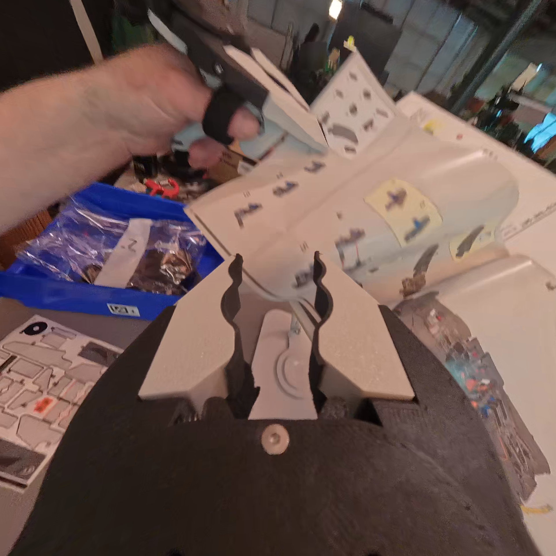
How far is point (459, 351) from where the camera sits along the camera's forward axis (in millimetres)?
204

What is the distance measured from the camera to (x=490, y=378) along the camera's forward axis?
20.1 cm

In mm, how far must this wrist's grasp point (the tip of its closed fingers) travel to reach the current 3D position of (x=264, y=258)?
28

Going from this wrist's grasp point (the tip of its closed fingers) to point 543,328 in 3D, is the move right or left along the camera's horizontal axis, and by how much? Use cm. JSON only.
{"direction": "right", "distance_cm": 22.2}

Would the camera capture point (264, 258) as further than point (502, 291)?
No

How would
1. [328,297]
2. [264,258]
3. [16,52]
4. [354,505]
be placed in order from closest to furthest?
[354,505], [328,297], [264,258], [16,52]

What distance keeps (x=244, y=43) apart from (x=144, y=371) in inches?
9.70

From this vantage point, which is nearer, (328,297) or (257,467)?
(257,467)

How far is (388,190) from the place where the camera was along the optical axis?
192mm

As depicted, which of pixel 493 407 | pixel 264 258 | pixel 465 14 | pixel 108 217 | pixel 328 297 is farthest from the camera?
pixel 465 14

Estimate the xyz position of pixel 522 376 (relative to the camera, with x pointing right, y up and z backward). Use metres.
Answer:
(0.205, -0.083, -0.196)

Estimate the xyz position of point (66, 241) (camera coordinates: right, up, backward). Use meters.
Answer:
(-0.329, 0.057, -0.364)

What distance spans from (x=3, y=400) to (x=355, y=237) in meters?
0.436

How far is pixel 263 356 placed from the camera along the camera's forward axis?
411mm

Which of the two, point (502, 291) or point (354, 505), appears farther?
point (502, 291)

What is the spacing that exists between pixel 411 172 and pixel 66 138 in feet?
0.926

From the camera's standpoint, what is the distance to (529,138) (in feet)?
13.023

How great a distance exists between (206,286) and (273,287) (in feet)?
0.271

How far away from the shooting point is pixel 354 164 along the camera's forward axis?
20.3 centimetres

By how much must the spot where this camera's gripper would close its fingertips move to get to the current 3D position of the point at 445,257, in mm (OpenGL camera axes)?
(168, 6, -82)

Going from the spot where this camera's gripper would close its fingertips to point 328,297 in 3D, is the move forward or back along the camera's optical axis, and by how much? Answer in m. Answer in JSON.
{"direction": "back", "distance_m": 0.054}

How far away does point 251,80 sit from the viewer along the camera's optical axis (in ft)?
0.518

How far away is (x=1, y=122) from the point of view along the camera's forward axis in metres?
0.169

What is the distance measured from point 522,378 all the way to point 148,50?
39.3 centimetres

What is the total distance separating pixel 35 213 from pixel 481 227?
0.407 meters

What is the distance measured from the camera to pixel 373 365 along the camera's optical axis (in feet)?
0.228

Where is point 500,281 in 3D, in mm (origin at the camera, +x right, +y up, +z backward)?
(194, -3, -203)
